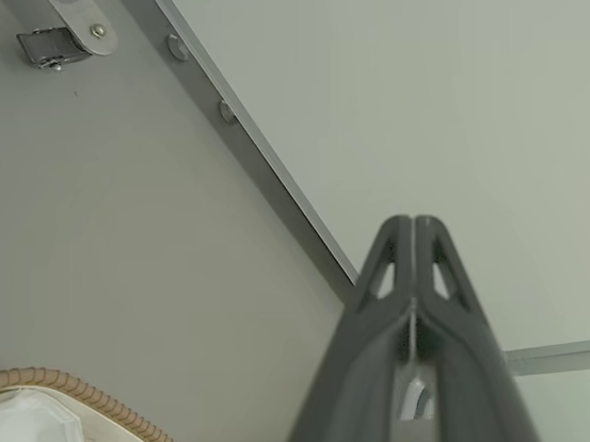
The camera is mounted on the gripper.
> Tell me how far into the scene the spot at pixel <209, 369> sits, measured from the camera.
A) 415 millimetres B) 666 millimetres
B
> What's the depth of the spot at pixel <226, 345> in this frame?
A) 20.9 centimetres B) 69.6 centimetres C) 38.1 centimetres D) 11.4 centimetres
B
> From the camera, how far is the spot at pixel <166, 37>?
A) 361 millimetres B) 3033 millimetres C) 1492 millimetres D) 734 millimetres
D
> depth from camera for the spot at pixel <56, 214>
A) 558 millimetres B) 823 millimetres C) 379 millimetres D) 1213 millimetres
A
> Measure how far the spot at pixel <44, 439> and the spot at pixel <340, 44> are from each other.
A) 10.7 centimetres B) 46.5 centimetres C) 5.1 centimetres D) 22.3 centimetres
B
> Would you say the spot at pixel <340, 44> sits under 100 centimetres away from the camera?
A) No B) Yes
B
